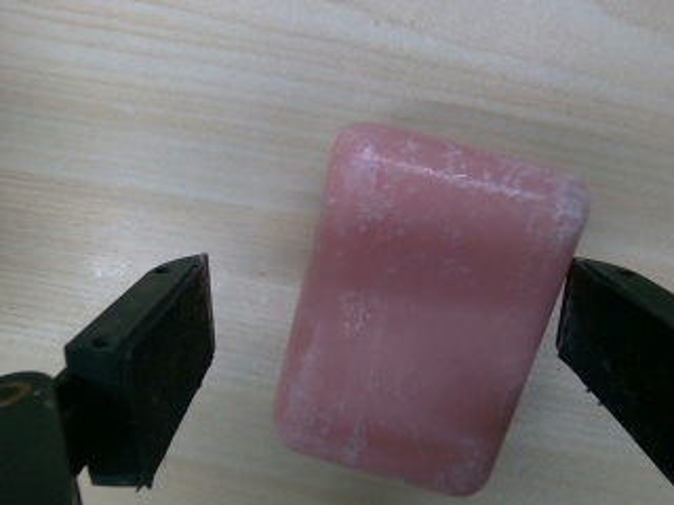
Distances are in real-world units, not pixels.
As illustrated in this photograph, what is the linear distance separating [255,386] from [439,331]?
2.59 inches

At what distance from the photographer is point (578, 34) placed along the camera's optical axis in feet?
0.344

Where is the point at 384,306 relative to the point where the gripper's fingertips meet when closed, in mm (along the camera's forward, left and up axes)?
(-18, 1, -5)

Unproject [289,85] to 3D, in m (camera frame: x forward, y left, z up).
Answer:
(0.116, 0.012, 0.042)

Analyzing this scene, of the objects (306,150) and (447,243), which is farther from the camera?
(306,150)

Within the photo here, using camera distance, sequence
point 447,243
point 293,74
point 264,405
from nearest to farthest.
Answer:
point 447,243 < point 293,74 < point 264,405

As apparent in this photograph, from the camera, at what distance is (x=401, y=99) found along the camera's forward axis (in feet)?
0.371

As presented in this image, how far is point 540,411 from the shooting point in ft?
0.413

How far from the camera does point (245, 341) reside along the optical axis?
13.3 cm

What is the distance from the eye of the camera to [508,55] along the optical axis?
10.8cm

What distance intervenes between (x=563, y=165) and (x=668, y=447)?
67mm

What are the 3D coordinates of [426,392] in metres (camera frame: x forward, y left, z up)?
(0.097, -0.019, -0.030)

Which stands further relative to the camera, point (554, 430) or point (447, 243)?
point (554, 430)

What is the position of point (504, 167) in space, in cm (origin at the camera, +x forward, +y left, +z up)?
(8.8, -3.3, 1.7)

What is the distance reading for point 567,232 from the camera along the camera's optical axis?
87mm

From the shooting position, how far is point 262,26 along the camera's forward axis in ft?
0.374

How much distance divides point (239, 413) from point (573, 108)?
0.406 ft

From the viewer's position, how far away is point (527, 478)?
13.1 centimetres

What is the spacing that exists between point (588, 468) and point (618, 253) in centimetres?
6.2

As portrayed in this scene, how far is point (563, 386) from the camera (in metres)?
0.123

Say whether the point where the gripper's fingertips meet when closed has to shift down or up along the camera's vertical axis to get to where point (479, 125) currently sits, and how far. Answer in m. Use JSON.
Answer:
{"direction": "up", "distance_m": 0.038}

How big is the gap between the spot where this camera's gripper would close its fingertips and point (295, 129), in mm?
44

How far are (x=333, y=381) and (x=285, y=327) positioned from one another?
0.035 m

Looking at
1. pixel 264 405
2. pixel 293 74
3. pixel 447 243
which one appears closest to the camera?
pixel 447 243

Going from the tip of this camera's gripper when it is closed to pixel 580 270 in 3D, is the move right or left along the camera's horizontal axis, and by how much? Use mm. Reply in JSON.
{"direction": "right", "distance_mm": 37}

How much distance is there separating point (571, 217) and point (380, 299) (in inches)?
1.59
